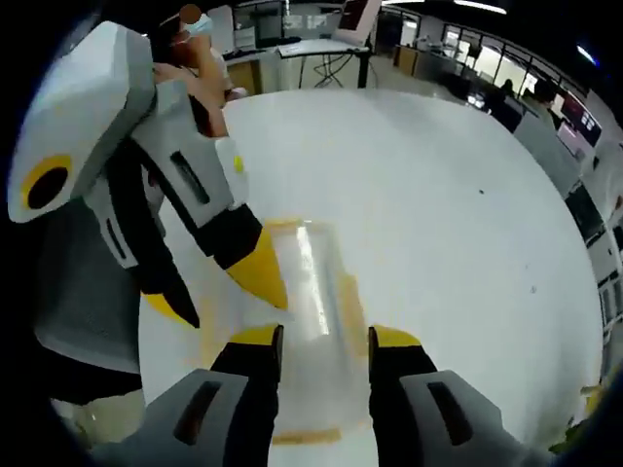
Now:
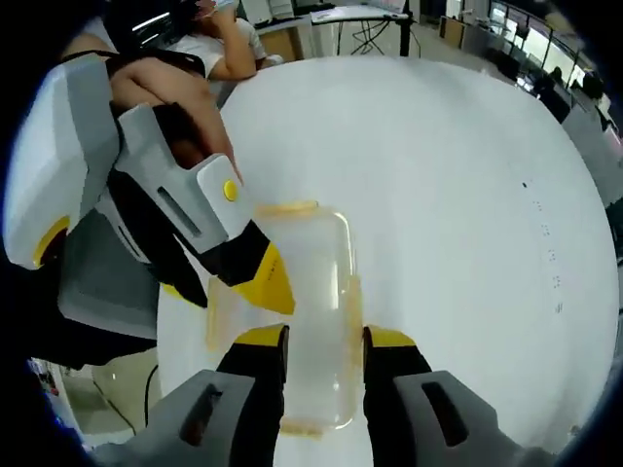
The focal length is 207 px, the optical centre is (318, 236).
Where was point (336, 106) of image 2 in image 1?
[306, 133]
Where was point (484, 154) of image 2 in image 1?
[443, 166]
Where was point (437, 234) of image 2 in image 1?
[409, 238]
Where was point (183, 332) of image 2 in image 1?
[169, 358]
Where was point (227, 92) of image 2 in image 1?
hidden
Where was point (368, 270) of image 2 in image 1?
[352, 276]
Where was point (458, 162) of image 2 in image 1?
[420, 176]
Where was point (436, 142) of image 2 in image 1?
[399, 160]
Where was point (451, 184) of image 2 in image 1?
[415, 195]
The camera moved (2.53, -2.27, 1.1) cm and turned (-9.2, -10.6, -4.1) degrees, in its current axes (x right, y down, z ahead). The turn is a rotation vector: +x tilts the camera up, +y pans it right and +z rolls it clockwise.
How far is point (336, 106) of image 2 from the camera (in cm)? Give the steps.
Match in image 1: (306, 133)
Lens distortion: too large to triangulate
Depth by eye ≈ 31.5 cm
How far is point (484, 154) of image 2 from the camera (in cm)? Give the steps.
Match in image 1: (443, 166)
Lens distortion: too large to triangulate
Depth by eye ≈ 23.8 cm
